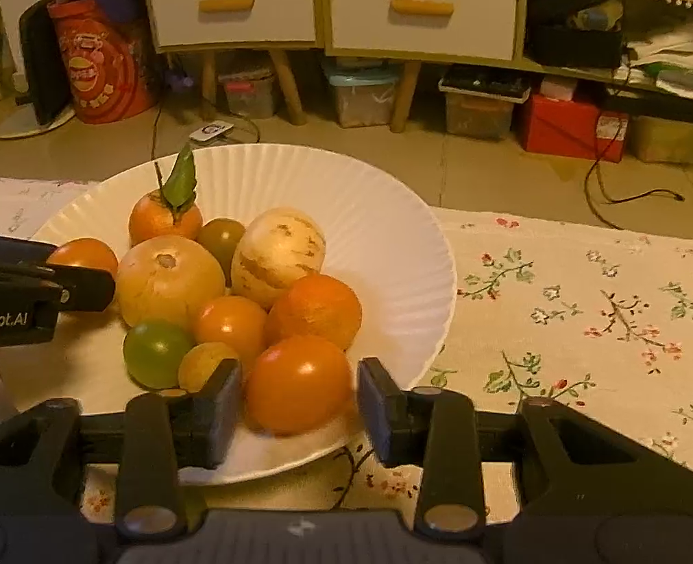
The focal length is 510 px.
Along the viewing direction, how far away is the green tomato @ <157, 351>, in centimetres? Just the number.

18.7

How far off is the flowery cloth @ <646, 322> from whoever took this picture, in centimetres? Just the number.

23.7

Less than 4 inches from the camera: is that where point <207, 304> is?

No.

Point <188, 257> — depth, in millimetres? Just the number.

218

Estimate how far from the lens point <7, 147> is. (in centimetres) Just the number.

114.2

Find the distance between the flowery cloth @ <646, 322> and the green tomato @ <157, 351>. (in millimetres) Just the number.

238

